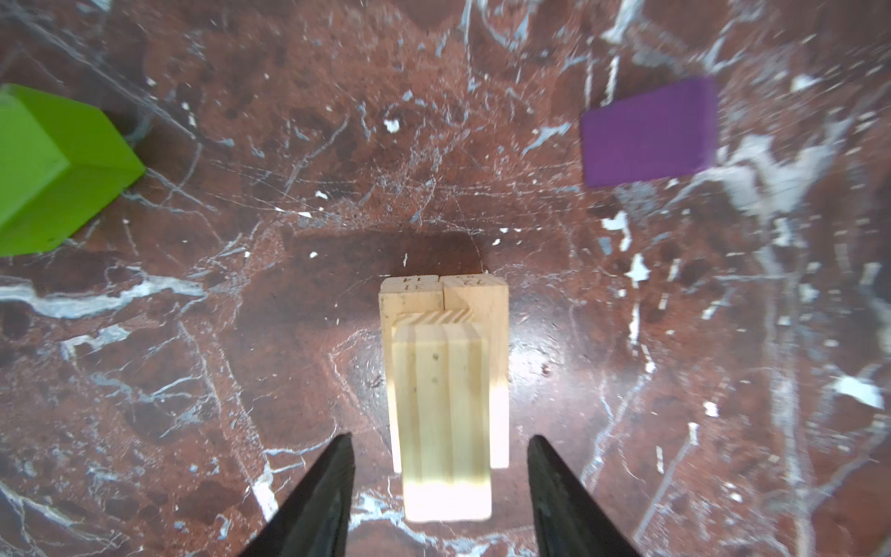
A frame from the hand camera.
fingers to the tower at (441, 338) forward along the gripper's axis (inches): 0.6
up-down alignment to the tower at (441, 338), tool frame (inches; use signs: + is down): -1.2
